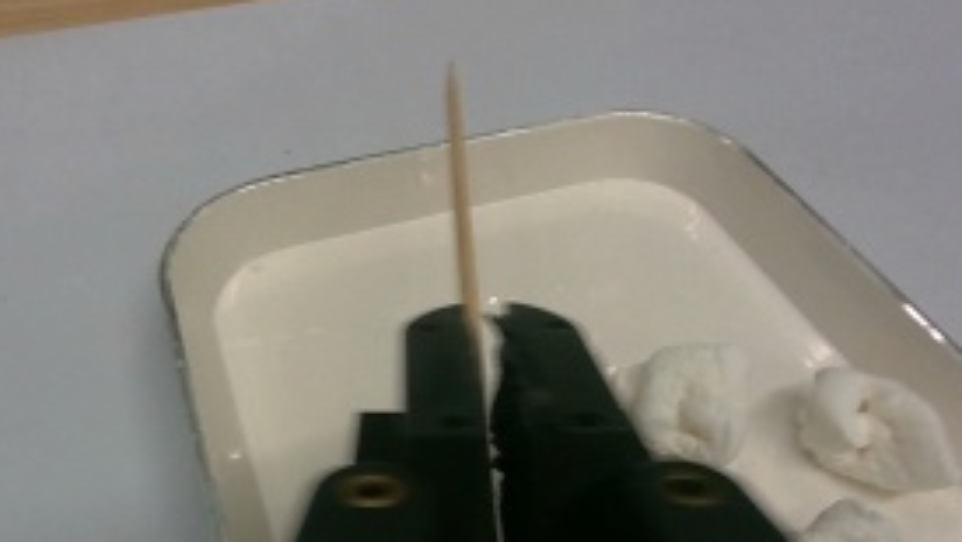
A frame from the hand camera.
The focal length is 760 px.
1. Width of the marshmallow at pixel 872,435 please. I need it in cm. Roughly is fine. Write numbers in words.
two centimetres
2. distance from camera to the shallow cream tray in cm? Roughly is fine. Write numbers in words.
twenty centimetres
